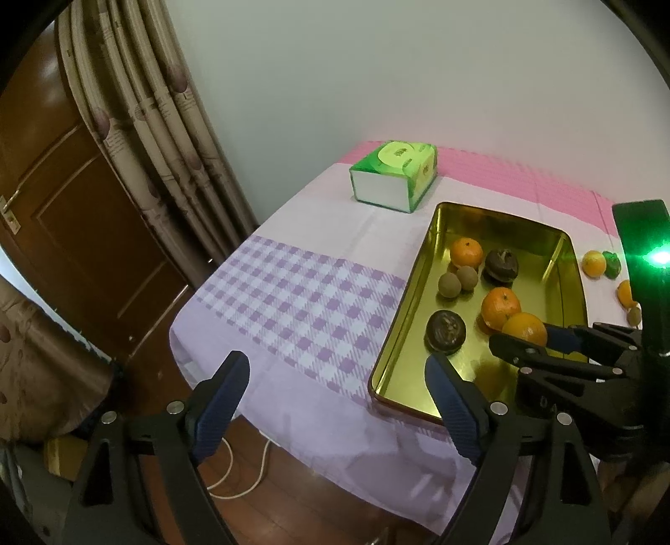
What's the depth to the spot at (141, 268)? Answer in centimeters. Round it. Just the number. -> 102
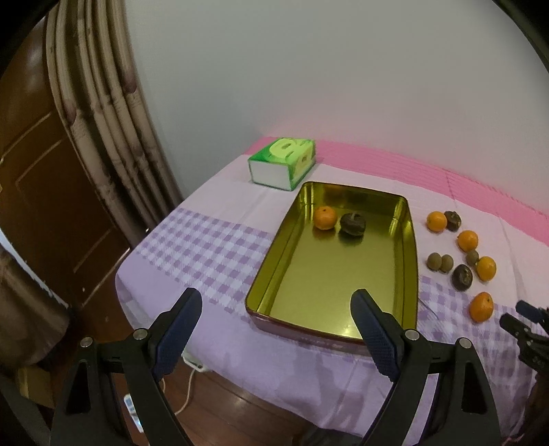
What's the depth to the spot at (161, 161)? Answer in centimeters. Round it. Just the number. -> 110
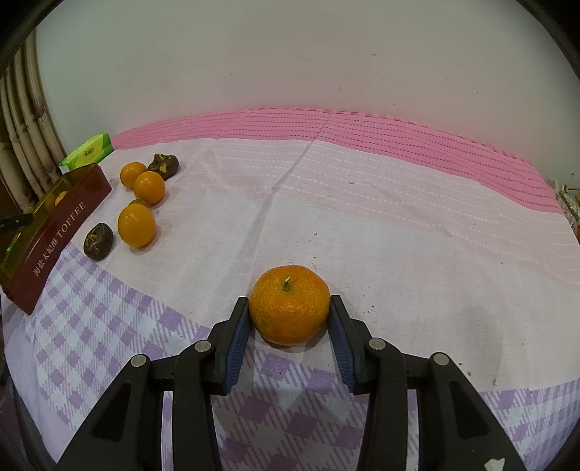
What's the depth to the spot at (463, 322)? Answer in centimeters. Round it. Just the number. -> 12
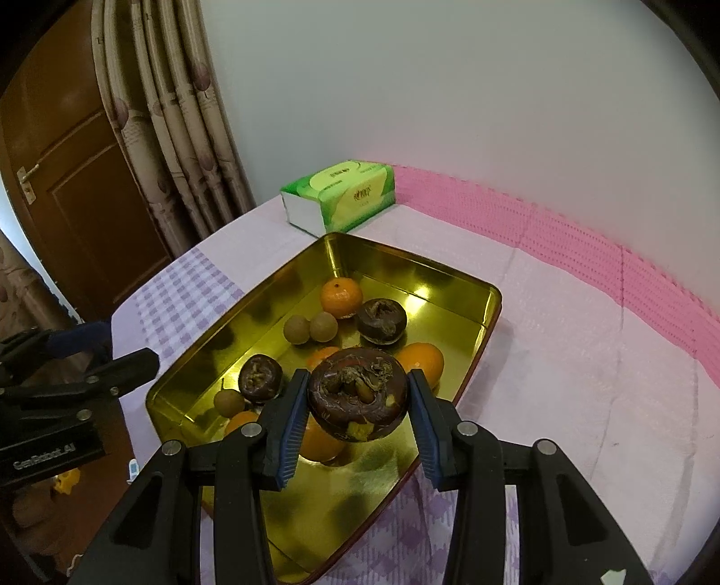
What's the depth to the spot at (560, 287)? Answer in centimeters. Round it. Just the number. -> 27
